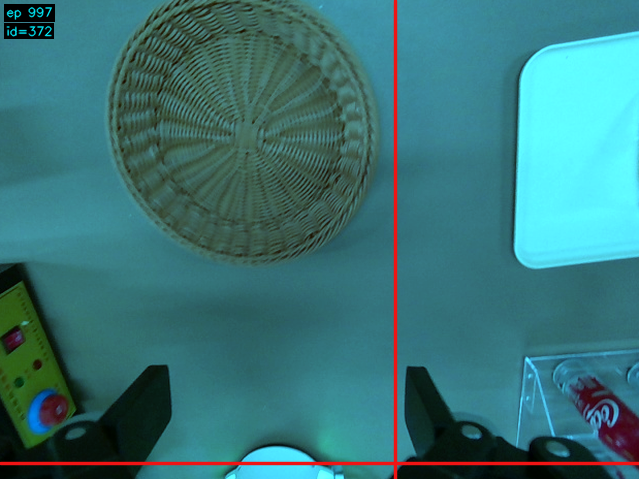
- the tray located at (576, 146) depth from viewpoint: 47.1 centimeters.
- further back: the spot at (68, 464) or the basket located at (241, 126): The basket located at (241, 126).
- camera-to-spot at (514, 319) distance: 56.0 centimeters.
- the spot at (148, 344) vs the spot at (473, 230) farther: The spot at (148, 344).
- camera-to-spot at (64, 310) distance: 57.9 centimeters.
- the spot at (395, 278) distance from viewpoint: 54.2 centimeters.
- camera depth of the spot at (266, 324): 57.7 centimeters.
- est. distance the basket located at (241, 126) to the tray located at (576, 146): 39.5 centimeters.
